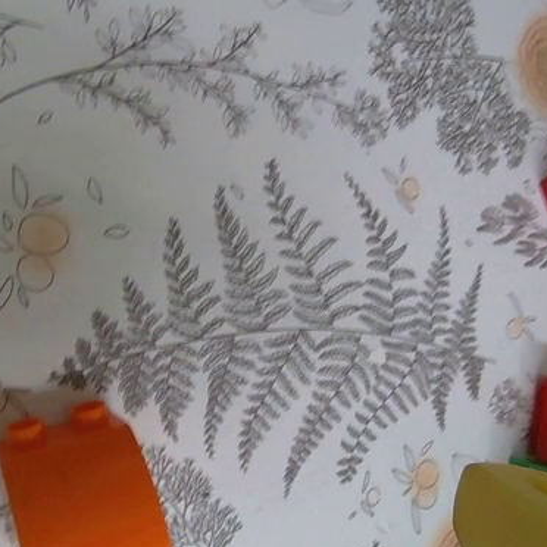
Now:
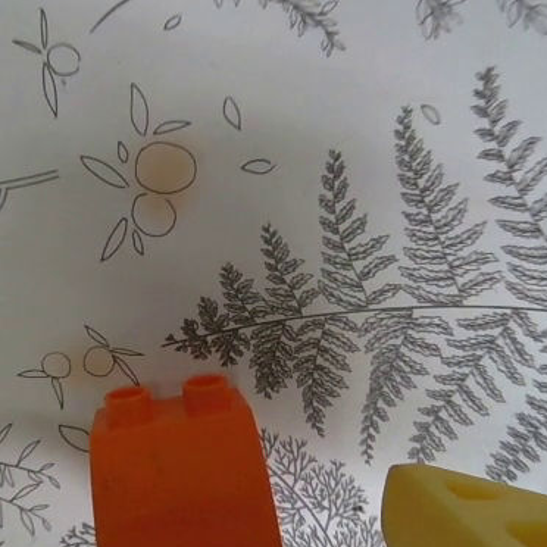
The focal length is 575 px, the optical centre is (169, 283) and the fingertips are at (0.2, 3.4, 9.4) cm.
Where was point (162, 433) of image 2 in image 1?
[62, 451]
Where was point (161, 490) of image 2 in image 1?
[69, 496]
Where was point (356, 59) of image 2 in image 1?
[184, 151]
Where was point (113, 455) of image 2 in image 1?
[24, 473]
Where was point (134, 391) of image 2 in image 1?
[31, 421]
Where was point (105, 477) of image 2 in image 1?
[19, 491]
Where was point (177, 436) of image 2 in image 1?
[74, 452]
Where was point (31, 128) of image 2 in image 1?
out of view
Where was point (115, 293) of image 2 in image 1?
[5, 340]
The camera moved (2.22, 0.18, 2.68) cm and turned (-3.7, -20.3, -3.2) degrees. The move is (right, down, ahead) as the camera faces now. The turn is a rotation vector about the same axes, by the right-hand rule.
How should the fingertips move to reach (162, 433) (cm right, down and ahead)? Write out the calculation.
Match in image 1: (62, 451)
Lens distortion: small
Without the rotation = (62, 451) rotated by (3.7, 20.3, 3.2) degrees = (260, 410)
Disparity in x = 260 - 162 = 98 px
Pixels from centre = 260 - 169 = 91 px
Depth = (focal length * move right - pixels from centre * move ahead) / disparity = (575 * 2.22 - 91 * 2.68) / 98 = (1276.5 - 243.88) / 98 = 1032.62 / 98 = 10.5 cm
Right of the camera = (x - centre x) * depth / focal length = (162 - 169) * 10.5 / 575 = -0.1 cm
Down from the camera = (y - centre y) * depth / focal length = (433 - 283) * 10.5 / 575 = 2.7 cm
Offset = (right, down, depth) - fingertips = (-0.1, 2.7, 10.5) - (0.2, 3.4, 9.4) = (-0.3, -0.7, 1.1) cm
Would the fingertips close on that exact spot? maybe
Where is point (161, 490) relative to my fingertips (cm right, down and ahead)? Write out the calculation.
Match in image 1: (69, 496)
Lens distortion: small
Without the rotation = (69, 496) rotated by (3.7, 20.3, 3.2) degrees = (264, 454)
Disparity in x = 264 - 161 = 103 px
Pixels from centre = 264 - 169 = 95 px
Depth = (focal length * move right - pixels from centre * move ahead) / disparity = (575 * 2.22 - 95 * 2.68) / 103 = (1276.5 - 254.6) / 103 = 1021.9 / 103 = 9.9 cm
Right of the camera = (x - centre x) * depth / focal length = (161 - 169) * 9.9 / 575 = -0.1 cm
Down from the camera = (y - centre y) * depth / focal length = (490 - 283) * 9.9 / 575 = 3.6 cm
Offset = (right, down, depth) - fingertips = (-0.1, 3.6, 9.9) - (0.2, 3.4, 9.4) = (-0.3, 0.2, 0.5) cm
Would the fingertips close on that exact spot? yes
